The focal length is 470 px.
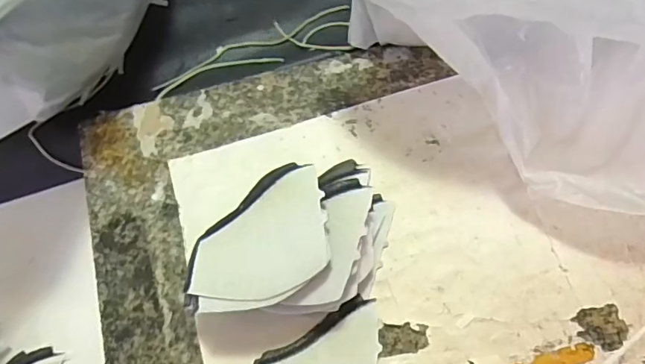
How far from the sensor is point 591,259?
0.950 ft

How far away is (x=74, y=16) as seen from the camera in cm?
30.8

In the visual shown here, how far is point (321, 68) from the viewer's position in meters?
0.34

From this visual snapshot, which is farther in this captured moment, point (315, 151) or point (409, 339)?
point (315, 151)

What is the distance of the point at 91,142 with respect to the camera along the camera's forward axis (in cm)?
32.1

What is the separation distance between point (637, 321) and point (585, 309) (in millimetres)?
29

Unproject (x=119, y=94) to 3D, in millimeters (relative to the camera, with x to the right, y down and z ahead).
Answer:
(-159, -68, 370)

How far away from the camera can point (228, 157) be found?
0.32m

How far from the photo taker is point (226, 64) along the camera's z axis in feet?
1.23

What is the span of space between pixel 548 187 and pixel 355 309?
132 mm

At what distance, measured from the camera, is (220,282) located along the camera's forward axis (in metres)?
0.24

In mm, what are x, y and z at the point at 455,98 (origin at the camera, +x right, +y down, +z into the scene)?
(94, -59, 335)

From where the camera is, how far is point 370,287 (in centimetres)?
28.3

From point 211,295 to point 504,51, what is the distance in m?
0.21

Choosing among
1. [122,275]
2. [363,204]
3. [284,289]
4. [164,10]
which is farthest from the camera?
[164,10]

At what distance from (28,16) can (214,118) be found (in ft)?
0.42

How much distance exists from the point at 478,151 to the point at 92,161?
0.847 feet

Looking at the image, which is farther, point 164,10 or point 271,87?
point 164,10

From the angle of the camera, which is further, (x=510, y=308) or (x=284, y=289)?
(x=510, y=308)

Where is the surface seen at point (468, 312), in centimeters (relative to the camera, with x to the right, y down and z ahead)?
(8.6, 7.7, 27.9)

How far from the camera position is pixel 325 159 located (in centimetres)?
31.6

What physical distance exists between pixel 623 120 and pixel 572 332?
0.413 ft

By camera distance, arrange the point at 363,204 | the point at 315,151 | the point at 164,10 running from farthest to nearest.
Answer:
1. the point at 164,10
2. the point at 315,151
3. the point at 363,204
